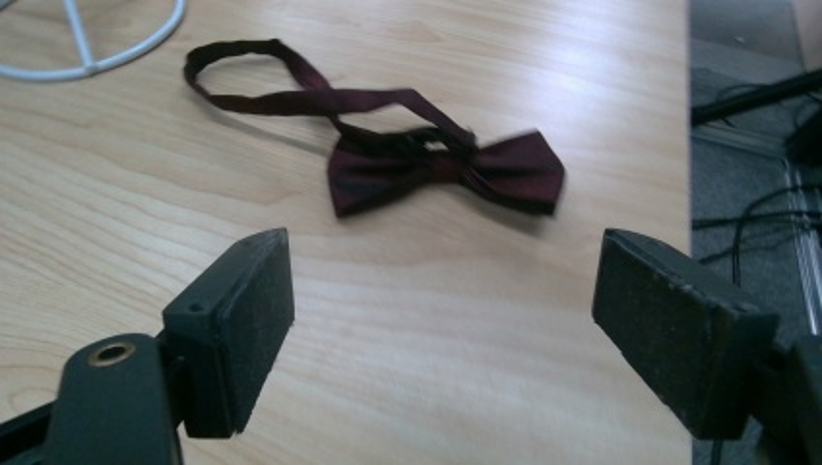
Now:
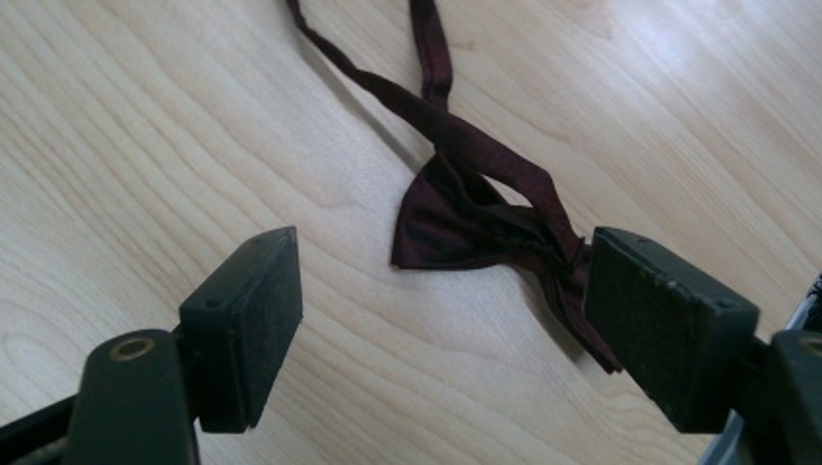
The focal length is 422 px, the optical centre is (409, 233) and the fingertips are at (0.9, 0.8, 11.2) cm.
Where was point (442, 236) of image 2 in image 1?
[367, 182]
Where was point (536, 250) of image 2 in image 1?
[441, 154]
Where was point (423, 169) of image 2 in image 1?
[335, 148]
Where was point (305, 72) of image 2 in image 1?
[226, 131]
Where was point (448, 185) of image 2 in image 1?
[357, 143]
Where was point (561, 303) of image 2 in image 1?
[487, 186]
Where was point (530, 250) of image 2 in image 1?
[436, 157]
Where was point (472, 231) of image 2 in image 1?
[389, 166]
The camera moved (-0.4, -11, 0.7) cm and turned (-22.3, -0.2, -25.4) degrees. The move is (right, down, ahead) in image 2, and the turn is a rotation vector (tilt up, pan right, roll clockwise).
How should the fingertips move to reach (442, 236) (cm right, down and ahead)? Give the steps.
In image 1: (367, 182)
Lens distortion: small
Without the rotation = (367, 182) rotated by (22.3, 0.2, 25.4) degrees = (432, -12)
Parallax in y = -12 - 236 = -248 px
Pixels from centre = -12 - 233 = -245 px
Depth = (focal length * move down - pixels from centre * move ahead) / parallax = (422 * (-11) - (-245) * 0.7) / (-248) = (-4642 - (-171.5)) / (-248) = -4470.5 / (-248) = 18.0 cm
Right of the camera = (x - centre x) * depth / focal length = (442 - 409) * 18.0 / 422 = 1.4 cm
Down from the camera = (y - centre y) * depth / focal length = (236 - 233) * 18.0 / 422 = 0.1 cm
From the fingertips = (right, down, depth) - fingertips = (1.4, 0.1, 18.0) - (0.9, 0.8, 11.2) = (0.5, -0.7, 6.8) cm
Between the fingers? no
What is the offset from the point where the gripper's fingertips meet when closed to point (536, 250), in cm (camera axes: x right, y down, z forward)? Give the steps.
In image 1: (441, 154)
Lens distortion: small
Without the rotation = (441, 154) rotated by (22.3, 0.2, 25.4) degrees = (523, -6)
Parallax in y = -6 - 250 = -256 px
Pixels from centre = -6 - 233 = -239 px
Depth = (focal length * move down - pixels from centre * move ahead) / parallax = (422 * (-11) - (-239) * 0.7) / (-256) = (-4642 - (-167.3)) / (-256) = -4474.7 / (-256) = 17.5 cm
Right of the camera = (x - centre x) * depth / focal length = (536 - 409) * 17.5 / 422 = 5.3 cm
Down from the camera = (y - centre y) * depth / focal length = (250 - 233) * 17.5 / 422 = 0.7 cm
From the fingertips = (right, down, depth) - fingertips = (5.3, 0.7, 17.5) - (0.9, 0.8, 11.2) = (4.4, -0.1, 6.3) cm
Between the fingers? no
